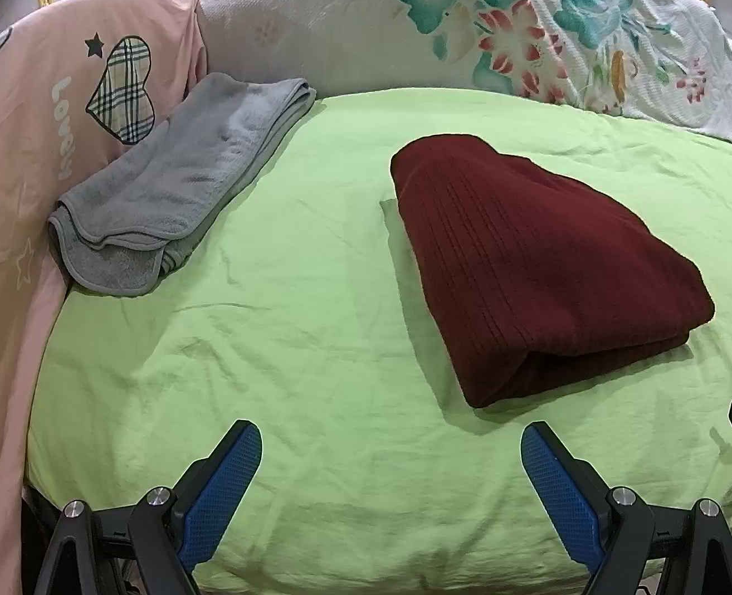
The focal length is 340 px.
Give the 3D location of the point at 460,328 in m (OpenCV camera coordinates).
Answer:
(0.054, 0.017, 0.190)

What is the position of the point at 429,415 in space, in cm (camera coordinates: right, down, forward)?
(3.9, 7.2, 20.1)

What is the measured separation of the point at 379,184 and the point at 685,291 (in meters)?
0.340

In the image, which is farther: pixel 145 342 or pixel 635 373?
pixel 145 342

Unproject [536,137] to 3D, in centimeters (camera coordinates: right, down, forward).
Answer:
(26.0, -25.8, 45.0)

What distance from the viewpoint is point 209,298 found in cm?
30.1

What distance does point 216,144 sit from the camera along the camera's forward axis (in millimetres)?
466

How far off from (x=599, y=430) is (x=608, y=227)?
153 millimetres

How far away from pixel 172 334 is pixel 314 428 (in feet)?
0.538

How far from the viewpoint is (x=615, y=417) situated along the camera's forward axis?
17.3 cm

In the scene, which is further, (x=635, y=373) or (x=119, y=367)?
(x=119, y=367)

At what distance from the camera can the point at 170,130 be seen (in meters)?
0.501

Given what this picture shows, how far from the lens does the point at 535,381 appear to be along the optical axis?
0.193 metres

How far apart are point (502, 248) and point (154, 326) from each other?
12.00 inches

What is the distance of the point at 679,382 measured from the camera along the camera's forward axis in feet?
0.583

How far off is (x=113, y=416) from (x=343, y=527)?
210 millimetres

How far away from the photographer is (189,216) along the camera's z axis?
1.150 feet

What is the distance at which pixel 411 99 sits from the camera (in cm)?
54.1

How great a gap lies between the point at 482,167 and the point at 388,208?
0.124m

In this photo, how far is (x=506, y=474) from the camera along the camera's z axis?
0.547 ft

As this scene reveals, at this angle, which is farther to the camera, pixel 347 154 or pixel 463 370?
pixel 347 154

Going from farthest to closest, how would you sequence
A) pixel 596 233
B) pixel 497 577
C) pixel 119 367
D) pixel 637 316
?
1. pixel 119 367
2. pixel 596 233
3. pixel 637 316
4. pixel 497 577

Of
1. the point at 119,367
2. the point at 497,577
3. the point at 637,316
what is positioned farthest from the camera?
the point at 119,367
